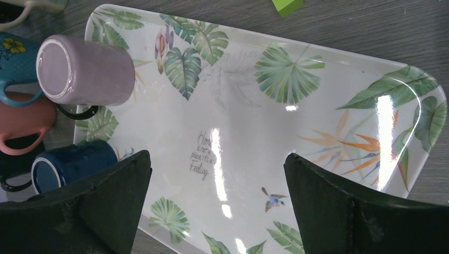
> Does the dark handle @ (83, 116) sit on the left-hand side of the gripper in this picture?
yes
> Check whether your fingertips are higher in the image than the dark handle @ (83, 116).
No.
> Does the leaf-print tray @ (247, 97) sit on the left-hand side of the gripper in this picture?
no
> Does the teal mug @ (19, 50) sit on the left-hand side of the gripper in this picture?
yes
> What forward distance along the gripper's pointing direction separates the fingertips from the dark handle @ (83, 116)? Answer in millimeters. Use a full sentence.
Along the gripper's pointing direction, the dark handle @ (83, 116) lies ahead of the fingertips by 158 millimeters.
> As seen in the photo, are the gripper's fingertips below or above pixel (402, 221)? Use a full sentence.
The gripper's fingertips appear above pixel (402, 221) in the photo.
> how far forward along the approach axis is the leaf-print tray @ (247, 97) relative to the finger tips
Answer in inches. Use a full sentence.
The leaf-print tray @ (247, 97) lies ahead of the gripper tips, along the gripper axis, by 4.7 inches.
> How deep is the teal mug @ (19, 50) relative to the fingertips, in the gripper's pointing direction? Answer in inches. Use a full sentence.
The along-axis distance from the fingertips to the teal mug @ (19, 50) works out to 9.0 inches.
